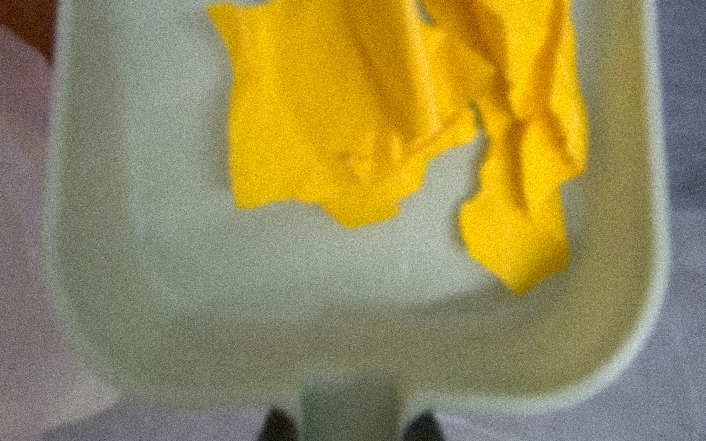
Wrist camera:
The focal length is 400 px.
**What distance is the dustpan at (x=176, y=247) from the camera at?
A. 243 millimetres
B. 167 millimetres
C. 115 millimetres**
C.

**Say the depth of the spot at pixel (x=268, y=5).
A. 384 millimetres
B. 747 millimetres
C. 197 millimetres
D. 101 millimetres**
D.

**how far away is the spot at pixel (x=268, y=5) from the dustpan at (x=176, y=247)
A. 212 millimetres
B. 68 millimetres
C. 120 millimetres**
B.

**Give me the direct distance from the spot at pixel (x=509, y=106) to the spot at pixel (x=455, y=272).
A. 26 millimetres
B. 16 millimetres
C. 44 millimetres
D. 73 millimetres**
C.

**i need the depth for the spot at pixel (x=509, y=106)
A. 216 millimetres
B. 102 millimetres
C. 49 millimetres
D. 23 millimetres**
B.

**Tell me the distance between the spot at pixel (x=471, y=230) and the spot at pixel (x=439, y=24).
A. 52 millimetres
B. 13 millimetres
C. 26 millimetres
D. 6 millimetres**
A.

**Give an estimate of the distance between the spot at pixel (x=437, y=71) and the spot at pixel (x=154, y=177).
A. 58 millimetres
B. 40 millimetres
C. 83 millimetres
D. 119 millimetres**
C.

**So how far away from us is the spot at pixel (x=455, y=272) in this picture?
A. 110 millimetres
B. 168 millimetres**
A.

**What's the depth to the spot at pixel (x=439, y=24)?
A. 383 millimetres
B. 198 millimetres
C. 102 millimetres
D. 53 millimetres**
C.

